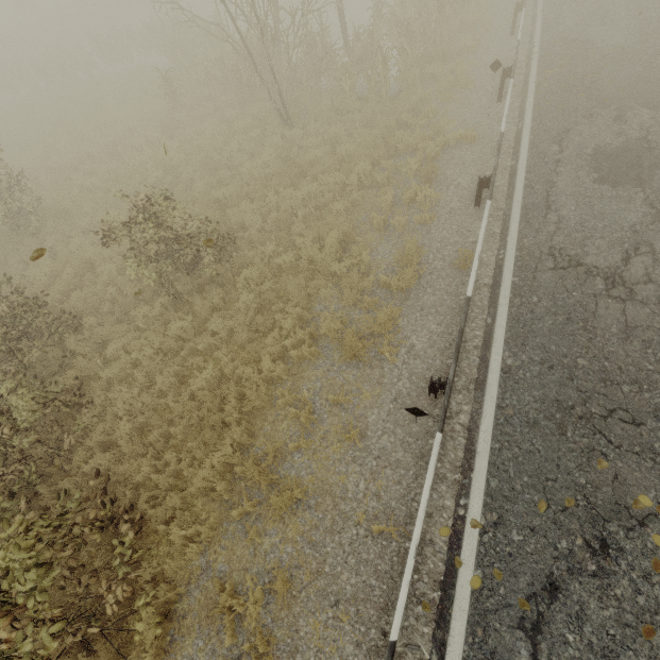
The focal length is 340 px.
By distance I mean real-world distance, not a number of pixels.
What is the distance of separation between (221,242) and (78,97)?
20213 mm

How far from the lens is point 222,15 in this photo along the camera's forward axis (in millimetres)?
26497

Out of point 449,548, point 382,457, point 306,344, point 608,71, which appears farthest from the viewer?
point 608,71

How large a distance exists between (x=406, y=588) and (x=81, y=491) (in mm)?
4625

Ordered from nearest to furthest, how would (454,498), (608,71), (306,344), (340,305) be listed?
(454,498), (306,344), (340,305), (608,71)

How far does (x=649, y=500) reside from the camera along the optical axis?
422 cm

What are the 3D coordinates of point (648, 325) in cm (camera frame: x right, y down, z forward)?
(510, -7, 544)

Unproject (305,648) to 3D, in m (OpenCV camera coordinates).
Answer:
(-0.31, 4.08, 4.34)

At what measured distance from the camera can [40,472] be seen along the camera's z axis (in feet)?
21.6

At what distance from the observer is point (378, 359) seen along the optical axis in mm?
6432

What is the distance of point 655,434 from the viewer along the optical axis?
4.61 m

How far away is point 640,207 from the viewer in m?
6.78

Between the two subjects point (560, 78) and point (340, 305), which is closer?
point (340, 305)

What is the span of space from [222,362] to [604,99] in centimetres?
1184

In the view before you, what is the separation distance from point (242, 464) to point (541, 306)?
6.00 m

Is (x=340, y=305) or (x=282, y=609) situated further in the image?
(x=340, y=305)

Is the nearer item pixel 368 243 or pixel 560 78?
pixel 368 243

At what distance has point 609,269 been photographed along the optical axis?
6.18 m

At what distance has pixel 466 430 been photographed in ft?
17.5

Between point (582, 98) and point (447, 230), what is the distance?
19.4 feet

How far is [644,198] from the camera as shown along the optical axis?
6884mm

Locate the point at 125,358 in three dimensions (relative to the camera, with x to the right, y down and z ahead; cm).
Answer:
(-454, 64, 757)

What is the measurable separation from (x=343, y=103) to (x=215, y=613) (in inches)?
566
